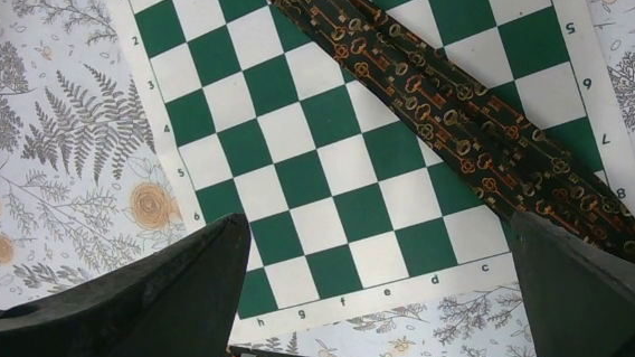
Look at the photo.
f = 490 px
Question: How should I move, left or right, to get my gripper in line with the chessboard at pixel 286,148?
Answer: left

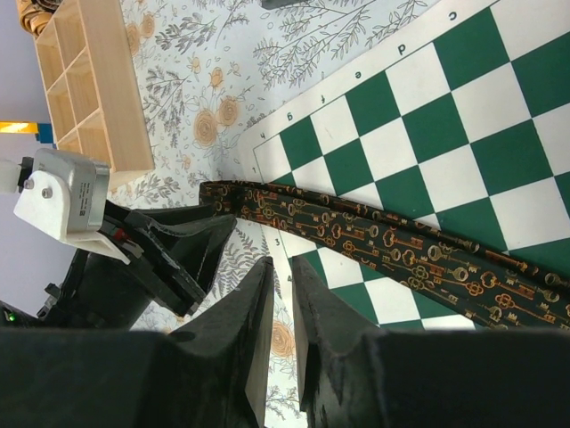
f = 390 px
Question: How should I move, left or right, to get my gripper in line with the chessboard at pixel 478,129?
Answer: right

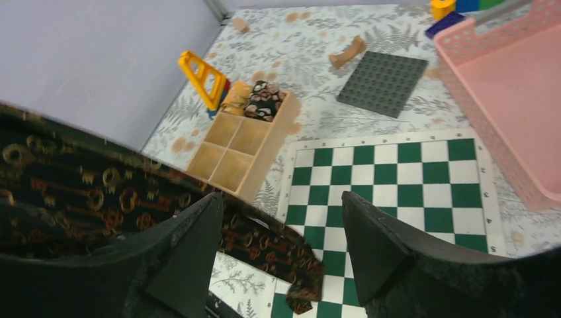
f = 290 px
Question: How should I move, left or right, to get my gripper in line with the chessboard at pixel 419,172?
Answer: right

